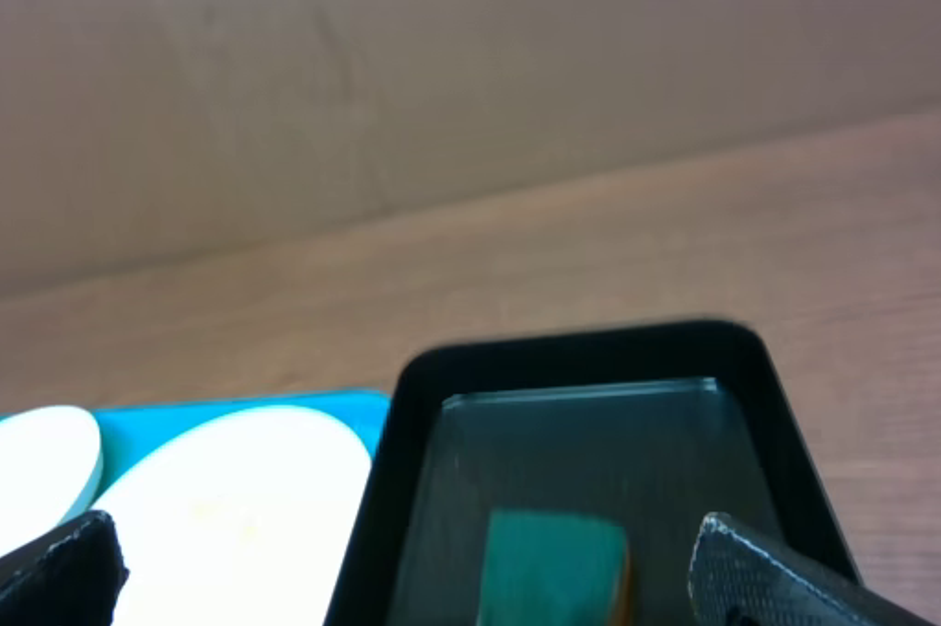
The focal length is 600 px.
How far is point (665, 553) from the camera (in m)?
0.254
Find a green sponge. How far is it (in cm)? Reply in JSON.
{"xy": [553, 606], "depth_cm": 22.3}
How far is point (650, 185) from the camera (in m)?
0.531
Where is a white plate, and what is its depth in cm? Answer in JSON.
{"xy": [234, 505], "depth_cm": 35.1}
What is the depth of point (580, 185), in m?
0.572
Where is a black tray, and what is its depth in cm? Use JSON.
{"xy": [623, 426], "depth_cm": 31.7}
